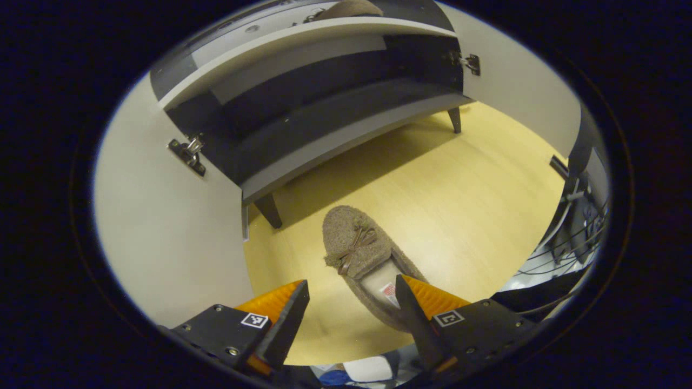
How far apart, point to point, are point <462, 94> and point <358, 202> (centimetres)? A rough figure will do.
The direct distance between point <462, 94> and point <358, 202> works out to 33cm.
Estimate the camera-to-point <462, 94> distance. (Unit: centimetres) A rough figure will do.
Point <462, 94> is at a depth of 23cm.
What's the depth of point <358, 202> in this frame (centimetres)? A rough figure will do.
From the viewpoint of this photo, point <358, 202> is 28cm away.
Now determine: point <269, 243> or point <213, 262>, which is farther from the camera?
Looking at point <269, 243> and point <213, 262>, the one further back is point <269, 243>.
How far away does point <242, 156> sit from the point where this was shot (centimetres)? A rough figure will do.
Measured from the camera, point <242, 156> is 28cm away.
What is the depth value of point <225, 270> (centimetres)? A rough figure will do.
From the viewpoint of this photo, point <225, 270> is 11cm away.
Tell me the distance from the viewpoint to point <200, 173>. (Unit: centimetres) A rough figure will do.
From the lens, point <200, 173> is about 14cm away.
